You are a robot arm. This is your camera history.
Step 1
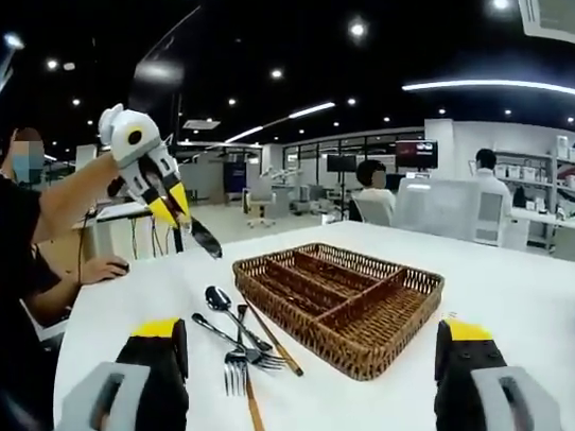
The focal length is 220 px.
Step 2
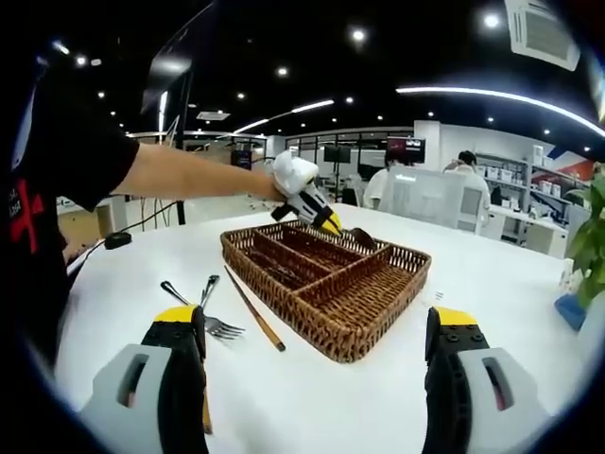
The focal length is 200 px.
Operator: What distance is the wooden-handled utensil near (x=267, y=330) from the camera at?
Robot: ~0.21 m
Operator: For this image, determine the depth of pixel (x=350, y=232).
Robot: ~0.44 m
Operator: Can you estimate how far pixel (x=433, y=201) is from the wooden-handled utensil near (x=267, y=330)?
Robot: ~0.95 m
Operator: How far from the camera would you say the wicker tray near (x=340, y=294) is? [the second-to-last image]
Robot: ~0.32 m
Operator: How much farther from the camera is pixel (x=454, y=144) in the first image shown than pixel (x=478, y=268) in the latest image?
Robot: 3.25 m
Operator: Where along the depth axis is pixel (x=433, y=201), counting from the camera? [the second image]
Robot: ~0.86 m
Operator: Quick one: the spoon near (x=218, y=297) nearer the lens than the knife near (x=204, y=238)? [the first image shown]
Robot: No
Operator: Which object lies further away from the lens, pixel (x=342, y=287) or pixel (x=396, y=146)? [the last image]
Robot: Pixel (x=396, y=146)
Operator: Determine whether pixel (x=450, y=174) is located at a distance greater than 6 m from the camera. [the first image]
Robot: No
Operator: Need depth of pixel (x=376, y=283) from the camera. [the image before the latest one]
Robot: ~0.36 m
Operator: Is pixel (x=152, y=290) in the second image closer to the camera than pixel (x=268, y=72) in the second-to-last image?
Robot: Yes
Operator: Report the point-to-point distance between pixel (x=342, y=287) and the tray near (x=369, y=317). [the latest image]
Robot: ~0.07 m
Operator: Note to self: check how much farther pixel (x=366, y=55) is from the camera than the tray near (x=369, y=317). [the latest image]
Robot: ~2.09 m
